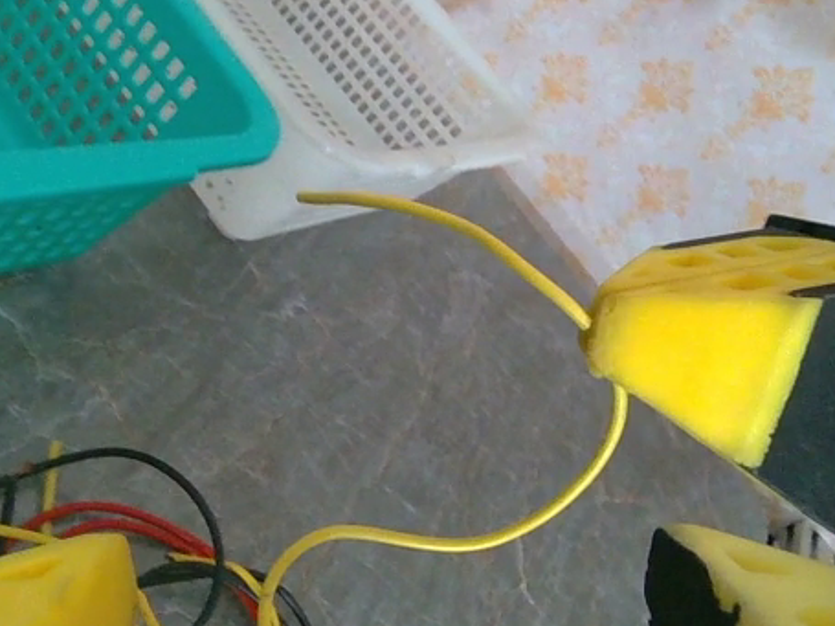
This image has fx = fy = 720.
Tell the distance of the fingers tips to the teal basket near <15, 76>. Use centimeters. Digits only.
32.7

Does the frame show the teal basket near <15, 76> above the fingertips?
yes

